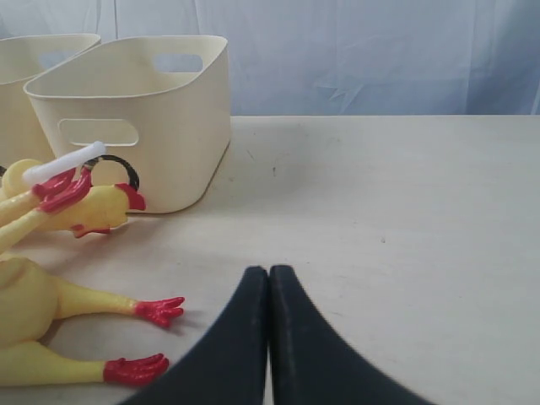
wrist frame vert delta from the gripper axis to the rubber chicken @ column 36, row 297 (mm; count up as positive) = -113
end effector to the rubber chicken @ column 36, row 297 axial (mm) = 161
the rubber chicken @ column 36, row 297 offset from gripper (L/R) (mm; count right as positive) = -168
